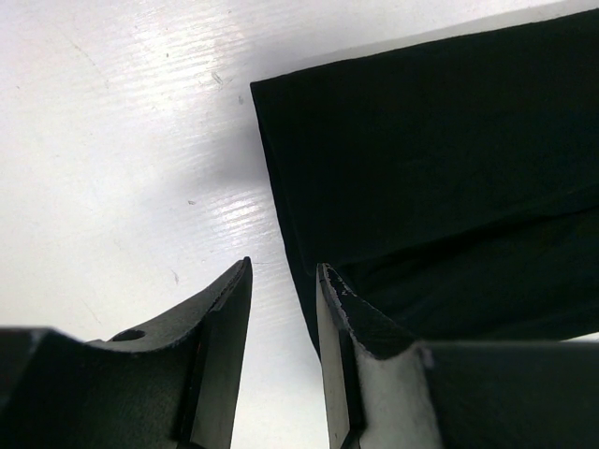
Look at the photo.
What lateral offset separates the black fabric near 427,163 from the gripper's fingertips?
7.6 centimetres right

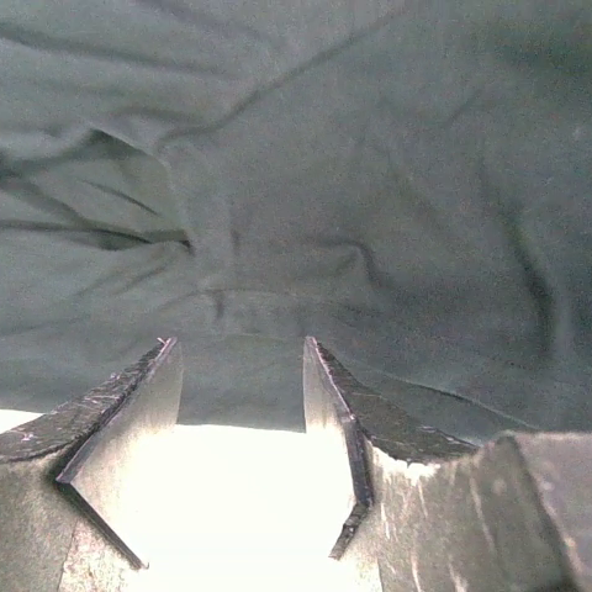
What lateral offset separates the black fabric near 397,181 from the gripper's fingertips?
5.9 centimetres right

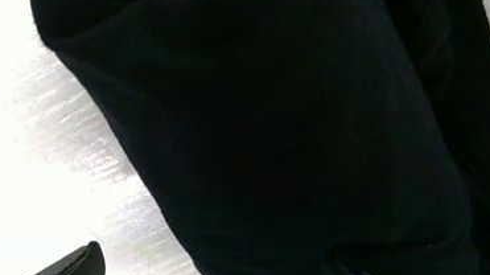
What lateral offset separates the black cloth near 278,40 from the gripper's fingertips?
1.6 centimetres right

